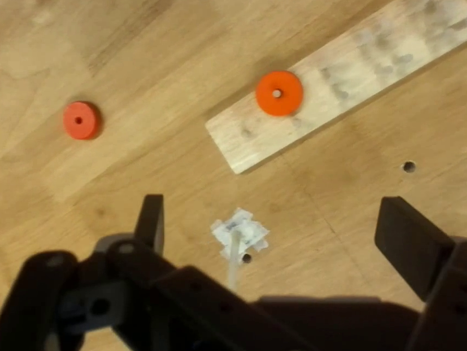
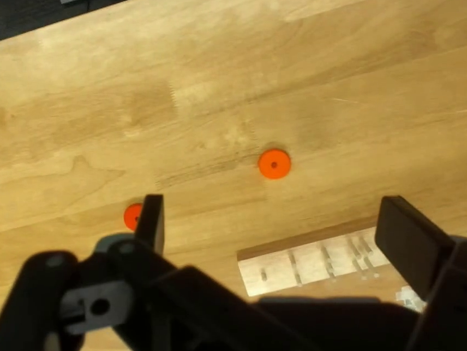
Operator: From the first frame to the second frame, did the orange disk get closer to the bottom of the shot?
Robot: Yes.
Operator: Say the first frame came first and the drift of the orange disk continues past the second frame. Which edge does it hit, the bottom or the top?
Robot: The bottom.
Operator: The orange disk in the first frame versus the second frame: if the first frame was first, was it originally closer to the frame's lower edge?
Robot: No.
